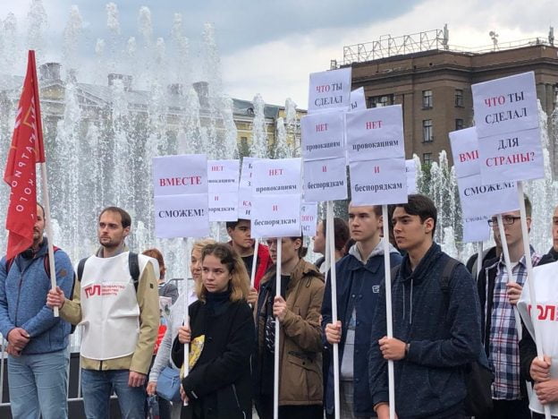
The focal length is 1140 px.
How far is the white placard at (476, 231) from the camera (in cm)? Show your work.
Edges: (462, 230), (489, 230)
Real span ≈ 20.4 cm
Span in pixels = 489 − 462 = 27 px
Distance from the camera = focal length × real span / span in pixels = 1140 × 20.4 / 27 = 861.3 cm
